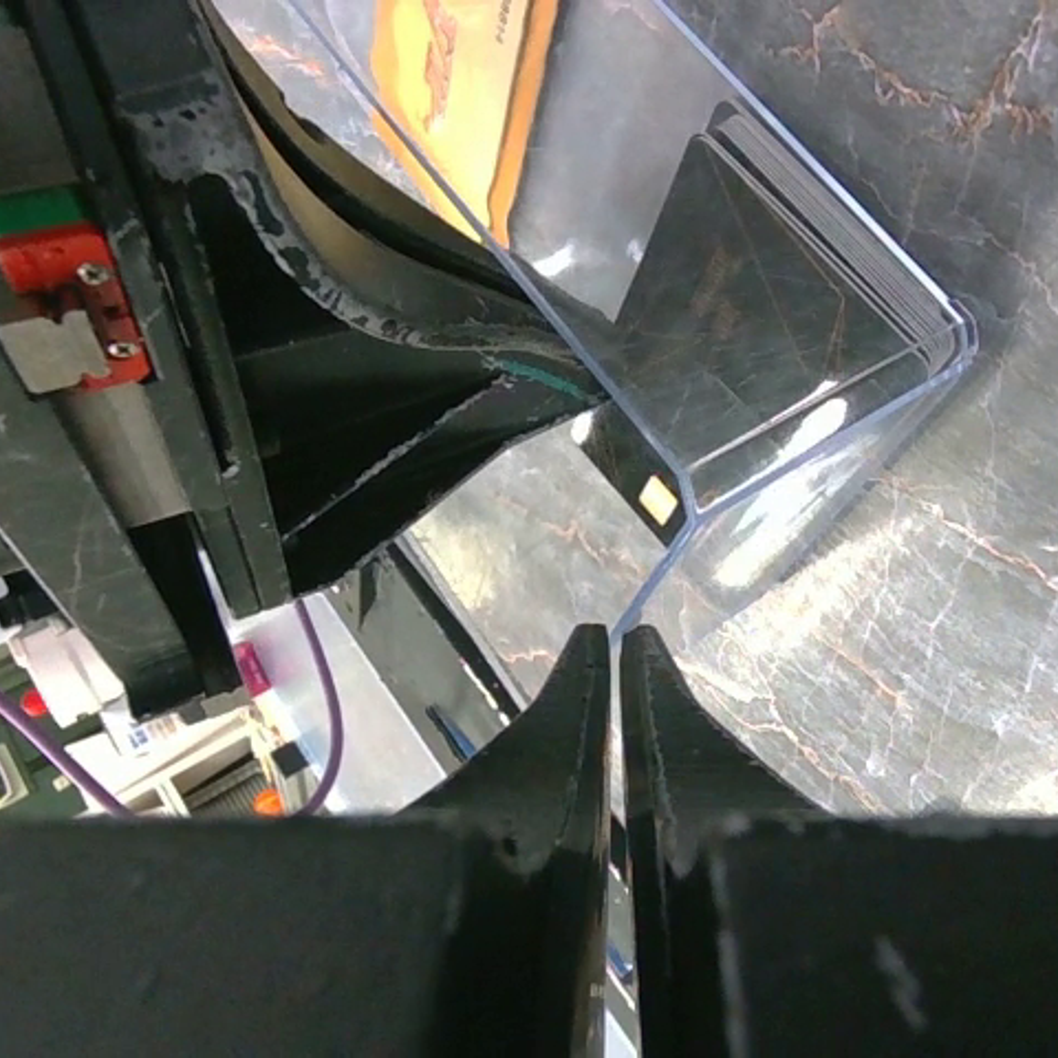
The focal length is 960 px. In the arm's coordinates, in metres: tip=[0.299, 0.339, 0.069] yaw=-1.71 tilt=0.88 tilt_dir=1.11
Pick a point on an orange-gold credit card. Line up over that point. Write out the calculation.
Orange-gold credit card: pixel (459, 49)
Spot straight below the gripper: (853, 504)
Gap right in the image ≈ -0.124 m
Gap up in the image ≈ 0.062 m
Image right, in the arm's axes = (cos(yaw), sin(yaw)) = (cos(-1.71), sin(-1.71)) = (-0.139, -0.990)
Image up, in the arm's axes = (-sin(yaw), cos(yaw)) = (0.990, -0.139)
Move = gap right × image right + gap up × image up = -0.124 × (-0.139, -0.990) + 0.062 × (0.990, -0.139) = (0.079, 0.114) m
Goal = tip + move = (0.299, 0.339) + (0.079, 0.114) = (0.378, 0.453) m
Length of the move = √(0.079² + 0.114²) = 0.139 m
Lined up before moving (within 0.02 m)? 0.139 ≥ 0.02, so no
